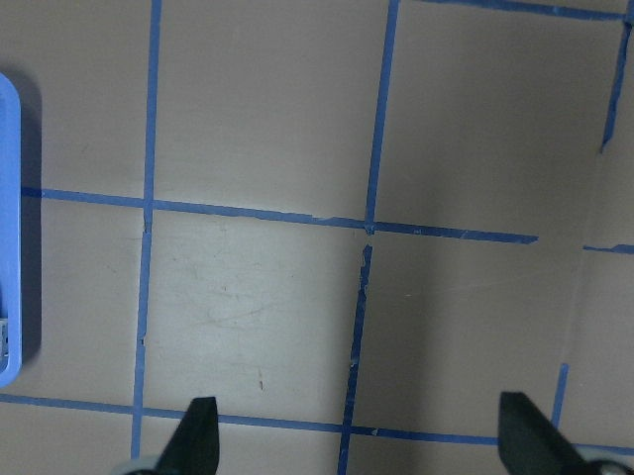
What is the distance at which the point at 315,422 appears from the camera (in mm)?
533

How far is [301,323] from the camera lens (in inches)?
20.31

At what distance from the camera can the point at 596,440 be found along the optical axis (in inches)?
21.29

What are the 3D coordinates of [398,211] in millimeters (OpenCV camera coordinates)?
(86, -31, 499)

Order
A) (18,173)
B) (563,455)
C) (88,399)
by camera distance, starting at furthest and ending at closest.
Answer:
(88,399) → (18,173) → (563,455)

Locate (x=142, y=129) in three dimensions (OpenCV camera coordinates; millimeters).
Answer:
(-187, -116, 484)

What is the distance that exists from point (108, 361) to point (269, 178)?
0.909 feet

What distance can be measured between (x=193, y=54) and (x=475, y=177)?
1.058 feet

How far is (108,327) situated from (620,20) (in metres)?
0.639

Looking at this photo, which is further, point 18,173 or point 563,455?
point 18,173

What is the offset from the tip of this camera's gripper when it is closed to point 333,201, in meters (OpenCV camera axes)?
(0.002, -0.099, 0.336)

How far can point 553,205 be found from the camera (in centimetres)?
50.0

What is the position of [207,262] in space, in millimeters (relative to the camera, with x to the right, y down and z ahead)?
(-123, 26, 505)

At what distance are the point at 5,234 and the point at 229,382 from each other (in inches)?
11.41

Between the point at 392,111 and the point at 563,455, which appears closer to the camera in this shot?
the point at 563,455

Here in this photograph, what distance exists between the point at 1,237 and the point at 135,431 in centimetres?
26.2

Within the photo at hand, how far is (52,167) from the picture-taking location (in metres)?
0.488

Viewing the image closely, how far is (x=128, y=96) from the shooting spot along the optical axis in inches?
18.85

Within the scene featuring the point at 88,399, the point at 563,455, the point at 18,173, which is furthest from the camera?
the point at 88,399

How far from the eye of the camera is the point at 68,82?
476 millimetres

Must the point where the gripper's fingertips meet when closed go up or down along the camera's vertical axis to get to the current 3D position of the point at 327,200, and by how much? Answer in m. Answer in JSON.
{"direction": "up", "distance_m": 0.100}

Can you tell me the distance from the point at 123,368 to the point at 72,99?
298 mm

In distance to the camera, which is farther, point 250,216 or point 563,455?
point 250,216

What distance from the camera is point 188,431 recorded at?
123mm

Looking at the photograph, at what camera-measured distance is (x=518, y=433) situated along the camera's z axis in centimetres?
13.0

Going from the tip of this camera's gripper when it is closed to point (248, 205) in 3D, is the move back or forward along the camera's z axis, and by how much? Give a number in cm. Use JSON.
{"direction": "forward", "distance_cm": 33.6}

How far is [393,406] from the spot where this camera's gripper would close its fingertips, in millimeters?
402
